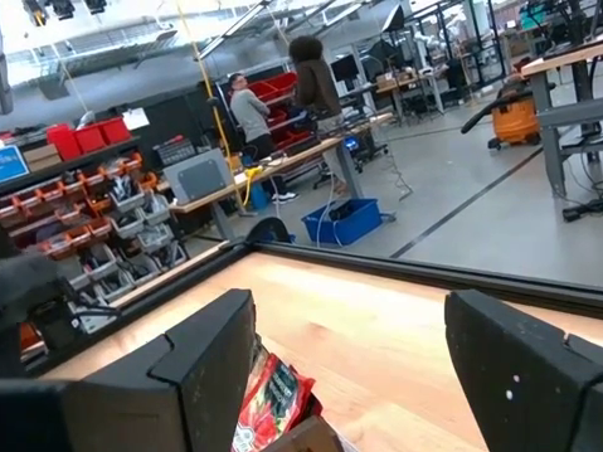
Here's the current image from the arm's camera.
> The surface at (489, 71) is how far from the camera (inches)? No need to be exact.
It's 189in away.
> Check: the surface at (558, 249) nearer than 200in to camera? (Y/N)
Y
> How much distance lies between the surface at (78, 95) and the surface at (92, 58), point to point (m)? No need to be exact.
~0.41m
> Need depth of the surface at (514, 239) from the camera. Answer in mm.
Approximately 2148mm.
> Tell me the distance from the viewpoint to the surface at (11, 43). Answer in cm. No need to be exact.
402cm from the camera.
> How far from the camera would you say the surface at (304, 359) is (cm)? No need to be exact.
It's 44cm away.
